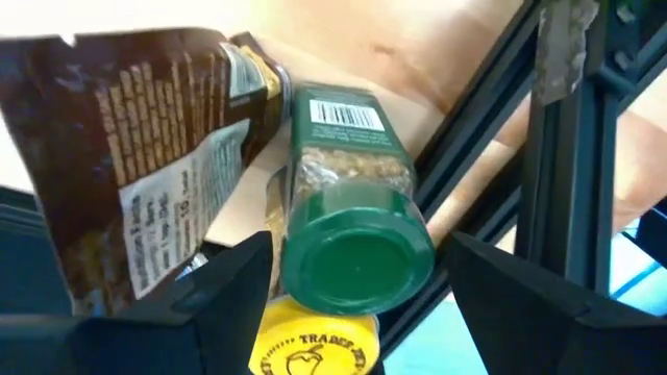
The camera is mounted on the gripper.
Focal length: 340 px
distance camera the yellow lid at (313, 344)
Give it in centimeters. 11.2 centimeters.
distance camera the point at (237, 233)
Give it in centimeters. 23.0 centimeters.
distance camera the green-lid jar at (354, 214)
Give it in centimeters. 9.1 centimeters.
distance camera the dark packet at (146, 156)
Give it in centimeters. 8.3 centimeters.
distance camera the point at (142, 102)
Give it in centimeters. 7.7 centimeters.
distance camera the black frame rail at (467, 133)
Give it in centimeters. 18.0 centimeters.
